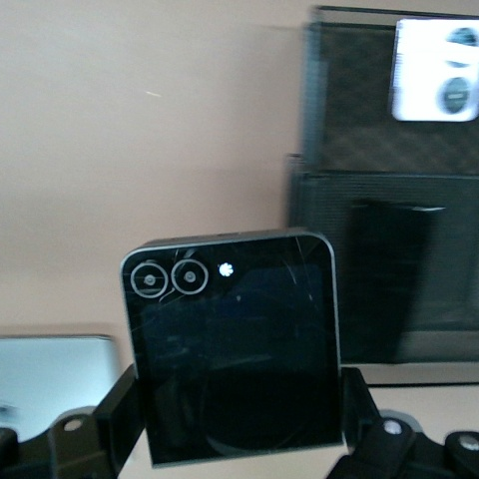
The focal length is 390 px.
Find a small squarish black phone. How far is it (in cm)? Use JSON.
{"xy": [233, 311], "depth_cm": 13.4}
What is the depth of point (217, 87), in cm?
41.8
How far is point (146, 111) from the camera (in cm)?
42.1
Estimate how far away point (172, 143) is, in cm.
43.3
